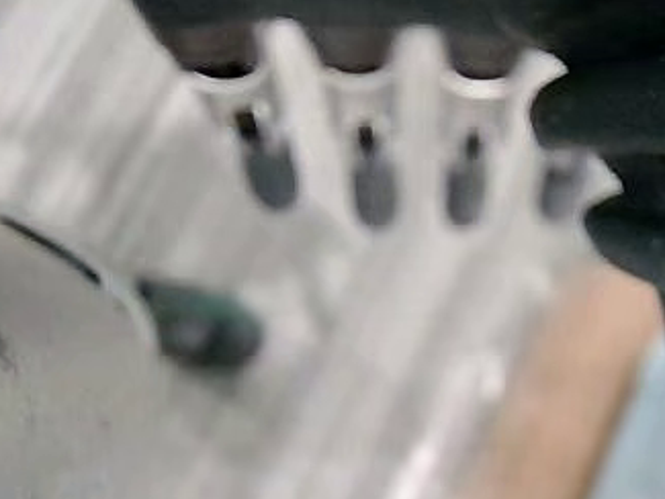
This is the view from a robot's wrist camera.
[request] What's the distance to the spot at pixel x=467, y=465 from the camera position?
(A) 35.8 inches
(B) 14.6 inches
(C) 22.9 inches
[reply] (C)
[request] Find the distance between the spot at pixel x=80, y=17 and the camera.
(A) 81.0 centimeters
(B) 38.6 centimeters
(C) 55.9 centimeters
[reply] (C)
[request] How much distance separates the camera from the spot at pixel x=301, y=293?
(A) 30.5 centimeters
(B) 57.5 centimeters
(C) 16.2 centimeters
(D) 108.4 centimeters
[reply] (B)
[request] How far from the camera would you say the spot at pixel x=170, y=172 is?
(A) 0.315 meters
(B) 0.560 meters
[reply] (B)
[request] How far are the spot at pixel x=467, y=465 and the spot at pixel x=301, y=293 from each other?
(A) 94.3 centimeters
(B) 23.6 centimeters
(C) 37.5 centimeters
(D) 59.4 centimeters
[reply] (B)
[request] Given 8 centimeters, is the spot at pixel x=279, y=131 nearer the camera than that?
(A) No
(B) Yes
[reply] (A)
